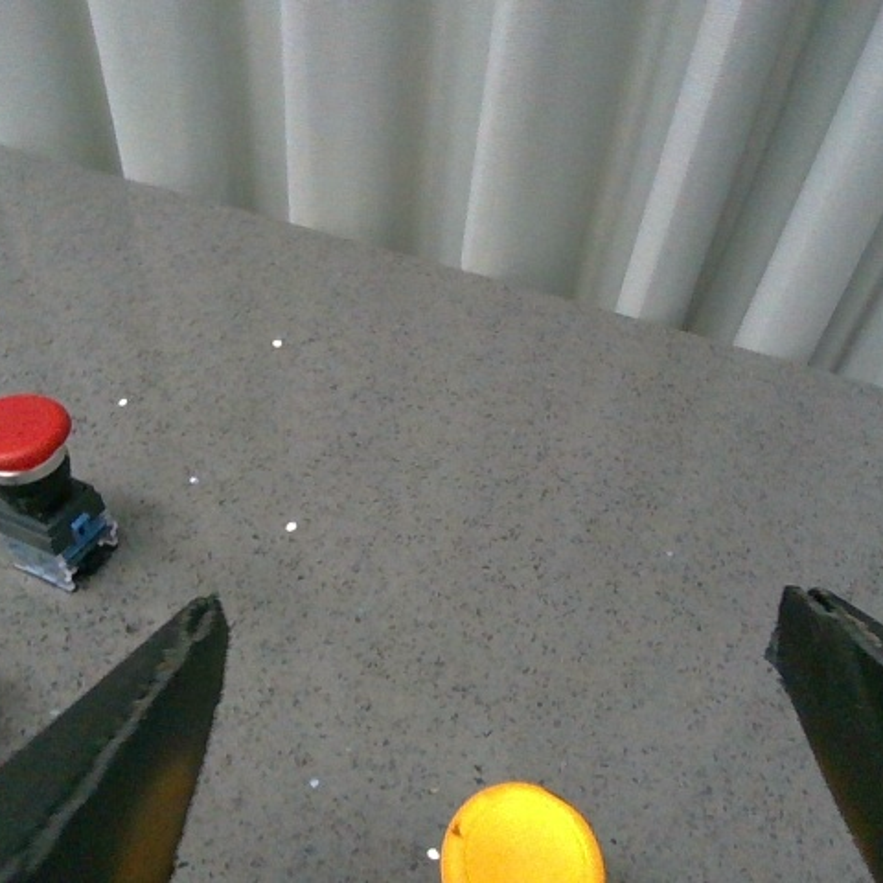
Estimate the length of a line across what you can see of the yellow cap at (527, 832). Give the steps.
True span ≈ 3.6 cm
Edges: (446, 832), (593, 832)
Span in pixels = 593 - 446 = 147 px
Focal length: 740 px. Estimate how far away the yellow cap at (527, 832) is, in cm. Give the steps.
Distance from the camera = focal length × true span / span in pixels = 740 × 3.6 / 147 = 18.1 cm
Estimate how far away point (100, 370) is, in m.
0.41
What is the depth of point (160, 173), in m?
0.60
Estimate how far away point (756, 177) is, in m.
0.45
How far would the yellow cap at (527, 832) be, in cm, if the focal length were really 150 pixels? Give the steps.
Distance from the camera = focal length × true span / span in pixels = 150 × 3.6 / 147 = 3.7 cm
